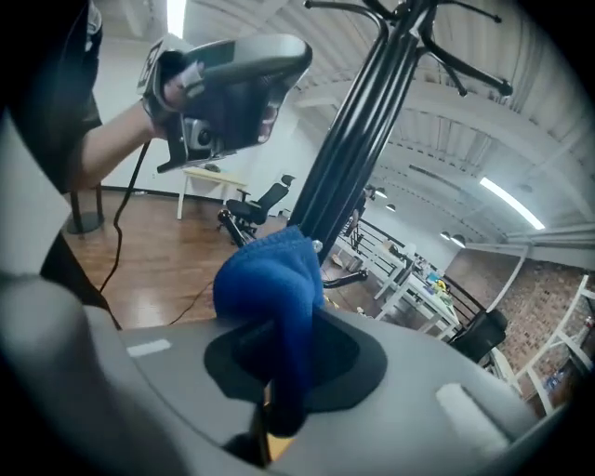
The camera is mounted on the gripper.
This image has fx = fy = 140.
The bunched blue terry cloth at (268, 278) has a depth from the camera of 81 millimeters.
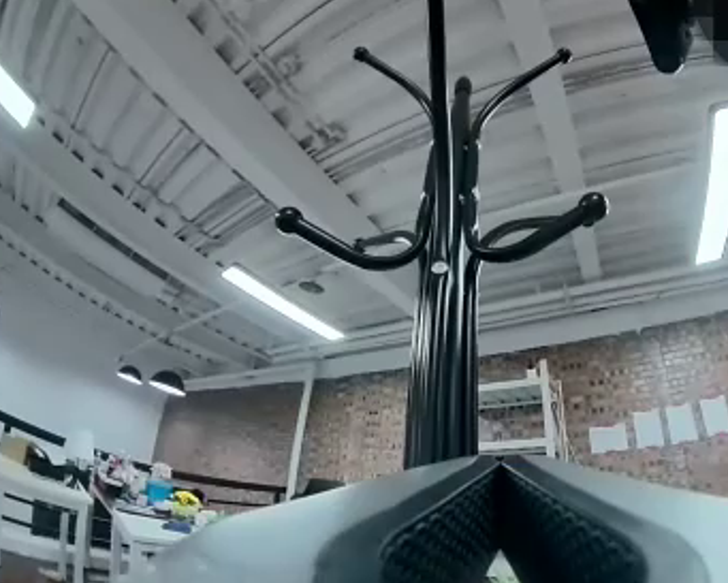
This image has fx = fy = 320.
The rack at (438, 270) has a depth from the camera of 235 millimeters.
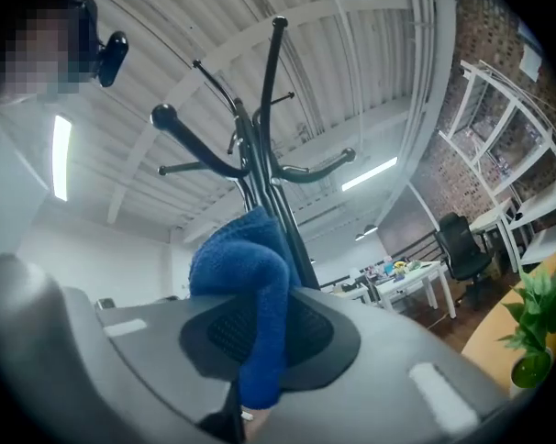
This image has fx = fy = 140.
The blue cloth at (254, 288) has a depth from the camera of 80 millimeters.
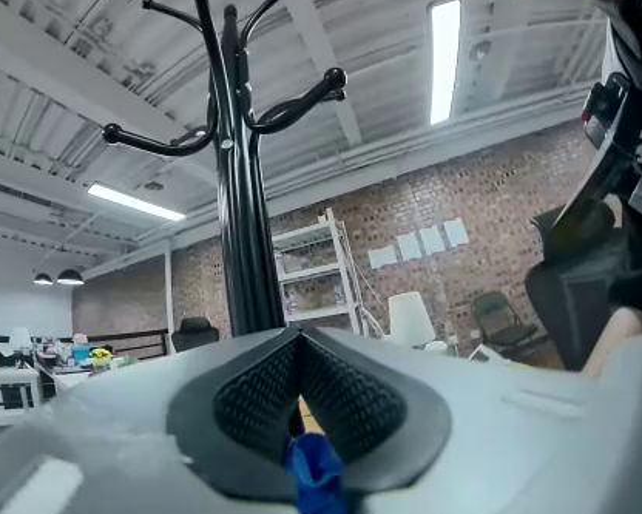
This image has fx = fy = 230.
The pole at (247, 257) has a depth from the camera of 187 millimeters.
